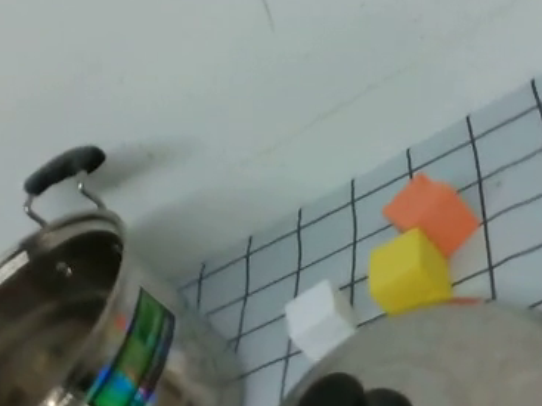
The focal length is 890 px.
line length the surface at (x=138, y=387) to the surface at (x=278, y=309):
14.9 cm
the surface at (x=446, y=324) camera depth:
47.5 cm
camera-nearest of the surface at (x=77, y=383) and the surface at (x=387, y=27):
The surface at (x=77, y=383)
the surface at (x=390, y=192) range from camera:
63.8 cm
